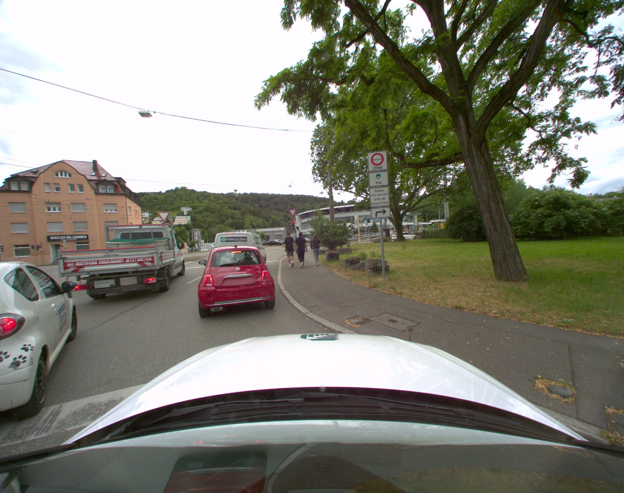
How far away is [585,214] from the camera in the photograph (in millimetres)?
15737

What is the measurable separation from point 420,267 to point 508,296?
3.72m

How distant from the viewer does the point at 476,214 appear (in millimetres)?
22305

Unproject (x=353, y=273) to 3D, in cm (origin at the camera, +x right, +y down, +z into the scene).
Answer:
(141, 106, 878)

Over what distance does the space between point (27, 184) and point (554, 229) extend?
221ft

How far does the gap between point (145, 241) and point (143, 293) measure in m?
2.37

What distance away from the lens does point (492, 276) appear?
634cm

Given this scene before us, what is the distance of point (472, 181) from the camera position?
19.5 ft

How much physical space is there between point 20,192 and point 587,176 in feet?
206

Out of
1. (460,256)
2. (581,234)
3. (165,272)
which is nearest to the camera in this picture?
(165,272)

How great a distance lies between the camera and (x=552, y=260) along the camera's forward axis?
313 inches

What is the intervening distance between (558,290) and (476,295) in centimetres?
154

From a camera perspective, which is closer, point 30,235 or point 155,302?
point 155,302

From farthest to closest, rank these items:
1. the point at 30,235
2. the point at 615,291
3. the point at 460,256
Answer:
the point at 30,235
the point at 460,256
the point at 615,291

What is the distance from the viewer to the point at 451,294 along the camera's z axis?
5264mm

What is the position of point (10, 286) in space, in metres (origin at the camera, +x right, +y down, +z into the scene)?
(-2.82, 0.37, 2.15)

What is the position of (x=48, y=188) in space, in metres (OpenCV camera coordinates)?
(-43.94, -9.11, 38.22)

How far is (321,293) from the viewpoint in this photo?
251 inches

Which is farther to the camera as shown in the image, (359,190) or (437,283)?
(359,190)

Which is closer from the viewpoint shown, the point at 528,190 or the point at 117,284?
the point at 117,284

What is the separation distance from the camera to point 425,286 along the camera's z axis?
6.04 meters

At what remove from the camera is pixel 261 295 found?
5030 millimetres

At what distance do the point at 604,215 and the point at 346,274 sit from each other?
67.1 feet
